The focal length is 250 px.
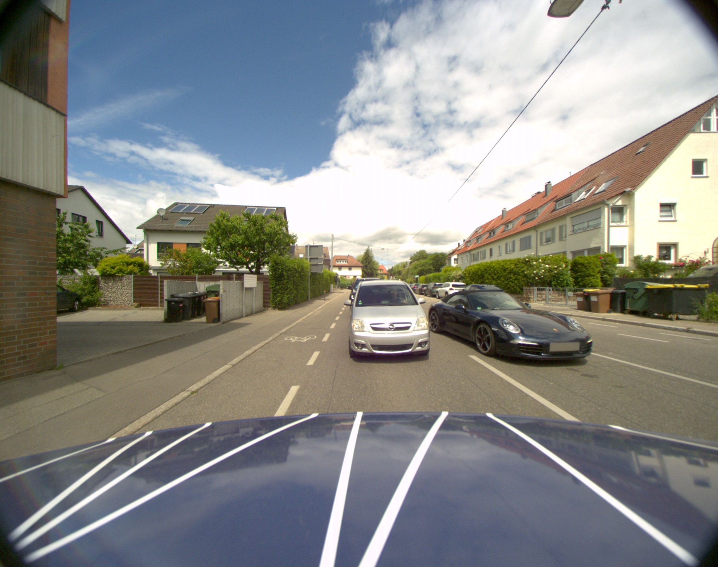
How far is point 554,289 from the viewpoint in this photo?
1548 cm

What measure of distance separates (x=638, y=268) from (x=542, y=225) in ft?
36.6

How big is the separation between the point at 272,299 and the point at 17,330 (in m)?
9.78

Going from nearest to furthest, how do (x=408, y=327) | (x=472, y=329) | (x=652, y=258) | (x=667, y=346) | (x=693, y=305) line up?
(x=408, y=327) < (x=472, y=329) < (x=667, y=346) < (x=693, y=305) < (x=652, y=258)

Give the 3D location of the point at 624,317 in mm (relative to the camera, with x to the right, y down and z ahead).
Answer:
(11493, 1367, 10983)

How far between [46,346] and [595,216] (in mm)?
28261

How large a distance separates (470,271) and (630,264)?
37.1 ft

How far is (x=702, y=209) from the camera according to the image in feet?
56.8

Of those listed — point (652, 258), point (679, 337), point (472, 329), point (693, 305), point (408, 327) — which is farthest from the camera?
point (652, 258)

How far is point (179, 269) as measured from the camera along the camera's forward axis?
15.3 metres

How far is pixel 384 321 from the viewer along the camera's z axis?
494 centimetres

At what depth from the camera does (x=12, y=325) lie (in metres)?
3.85

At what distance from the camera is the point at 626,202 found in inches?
709

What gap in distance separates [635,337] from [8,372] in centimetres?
1411

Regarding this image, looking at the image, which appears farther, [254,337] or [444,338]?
[254,337]

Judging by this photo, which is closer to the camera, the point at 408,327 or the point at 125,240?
the point at 408,327

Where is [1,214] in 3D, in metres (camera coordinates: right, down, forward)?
(-5.32, -1.07, 3.74)

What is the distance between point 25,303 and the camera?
399 cm

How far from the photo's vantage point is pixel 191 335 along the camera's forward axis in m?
7.92

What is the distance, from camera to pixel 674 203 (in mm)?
17302

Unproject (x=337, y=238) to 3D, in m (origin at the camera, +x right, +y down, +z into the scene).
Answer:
(-3.72, -7.64, 40.30)

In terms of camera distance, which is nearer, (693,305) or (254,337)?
(254,337)

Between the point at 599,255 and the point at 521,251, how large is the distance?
45.7ft
